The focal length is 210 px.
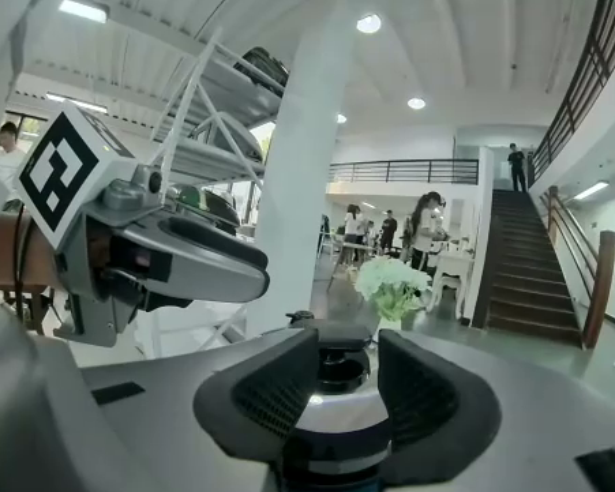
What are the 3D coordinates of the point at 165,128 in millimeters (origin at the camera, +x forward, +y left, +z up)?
(1627, 1366, 1042)

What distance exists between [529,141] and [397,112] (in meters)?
4.626

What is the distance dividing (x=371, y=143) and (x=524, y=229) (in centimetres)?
589.9

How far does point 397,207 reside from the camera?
625.0cm

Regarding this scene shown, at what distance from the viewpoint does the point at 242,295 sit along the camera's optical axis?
130 mm

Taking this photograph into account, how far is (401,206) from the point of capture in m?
6.162

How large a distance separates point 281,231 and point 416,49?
651.7 centimetres

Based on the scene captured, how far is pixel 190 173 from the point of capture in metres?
1.581

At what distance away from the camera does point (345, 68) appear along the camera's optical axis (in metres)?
0.969

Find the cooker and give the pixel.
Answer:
[338,439]

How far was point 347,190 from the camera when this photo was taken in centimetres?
735.4

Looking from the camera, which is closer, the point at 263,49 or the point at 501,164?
the point at 263,49

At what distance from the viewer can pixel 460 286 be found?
6.922 feet

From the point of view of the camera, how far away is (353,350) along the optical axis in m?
0.227

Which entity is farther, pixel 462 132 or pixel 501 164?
pixel 462 132

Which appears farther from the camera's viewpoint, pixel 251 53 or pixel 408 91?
pixel 408 91

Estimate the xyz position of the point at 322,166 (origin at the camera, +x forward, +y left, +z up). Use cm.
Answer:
(101.7, -6.9, 40.7)

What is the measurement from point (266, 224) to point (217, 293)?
2.868 feet
